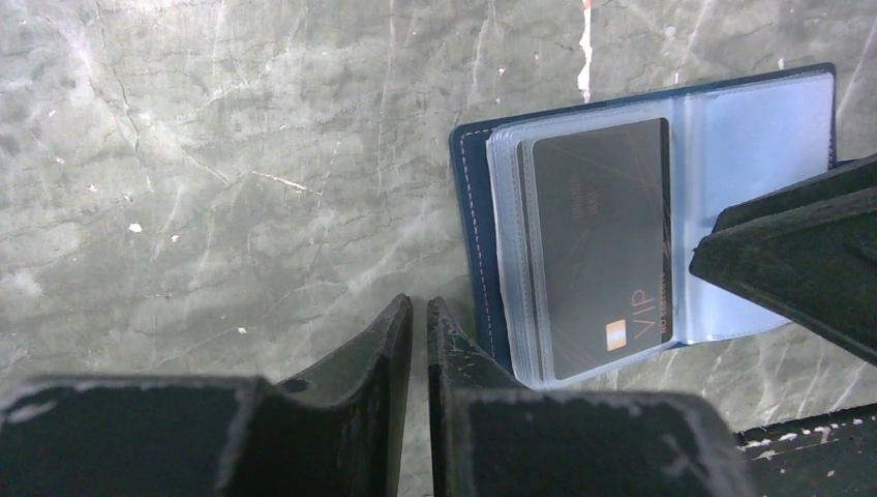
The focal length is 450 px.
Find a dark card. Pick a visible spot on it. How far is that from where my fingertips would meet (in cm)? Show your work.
Where the fingertips would meet: at (418, 304), depth ≈ 14.9 cm
Dark card: at (601, 168), depth ≈ 14.8 cm
Ahead = object depth - fingertip depth = 14.8 - 14.9 = -0.1 cm
Right of the fingertips ≈ 6.1 cm
Down from the fingertips ≈ -4.5 cm
Distance = √(ahead² + right² + down²) = √((-0.1)² + 6.1² + (-4.5)²) = 7.6 cm
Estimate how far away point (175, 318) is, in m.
0.142
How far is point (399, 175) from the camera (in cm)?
14.8
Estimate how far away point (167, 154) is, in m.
0.132
